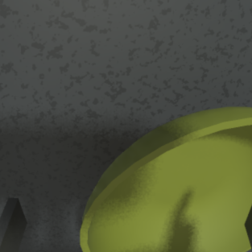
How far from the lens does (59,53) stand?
0.099m

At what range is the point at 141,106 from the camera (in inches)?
4.70

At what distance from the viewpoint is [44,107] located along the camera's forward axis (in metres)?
0.111

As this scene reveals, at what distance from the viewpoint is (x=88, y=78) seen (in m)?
0.107

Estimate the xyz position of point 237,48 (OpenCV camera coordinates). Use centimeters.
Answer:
(4.4, -3.1, 11.1)

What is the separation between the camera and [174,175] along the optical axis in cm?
14.3

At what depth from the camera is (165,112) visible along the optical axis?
0.124 metres

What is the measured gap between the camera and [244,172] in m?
0.152

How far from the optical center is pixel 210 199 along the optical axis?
6.45 inches

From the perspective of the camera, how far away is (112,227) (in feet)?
0.465

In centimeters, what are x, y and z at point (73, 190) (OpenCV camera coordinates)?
(-2.6, 3.1, 14.2)
